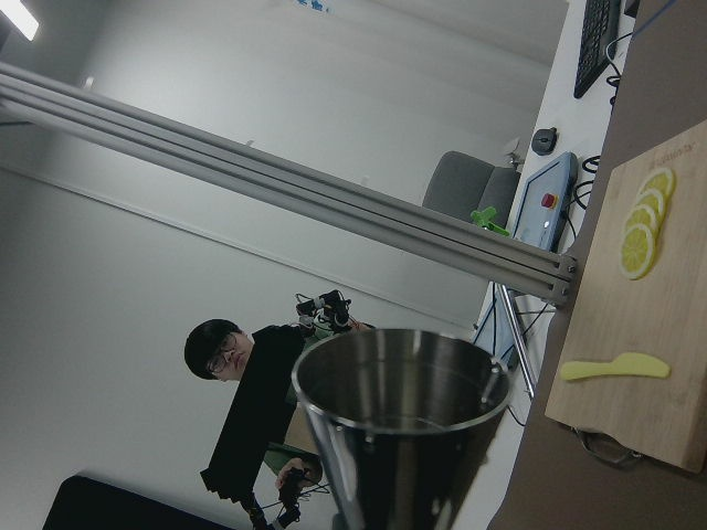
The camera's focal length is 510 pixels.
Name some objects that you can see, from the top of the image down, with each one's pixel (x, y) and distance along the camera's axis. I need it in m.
1. black keyboard: [601, 17]; 1.187 m
2. black computer mouse: [544, 140]; 1.286 m
3. aluminum profile beam: [225, 163]; 0.678 m
4. lemon slice: [662, 179]; 0.534 m
5. gray office chair: [461, 183]; 2.335 m
6. lemon slice: [652, 197]; 0.534 m
7. lemon slice: [642, 213]; 0.537 m
8. lemon slice: [637, 254]; 0.525 m
9. wooden cutting board: [663, 314]; 0.465 m
10. yellow knife: [628, 363]; 0.485 m

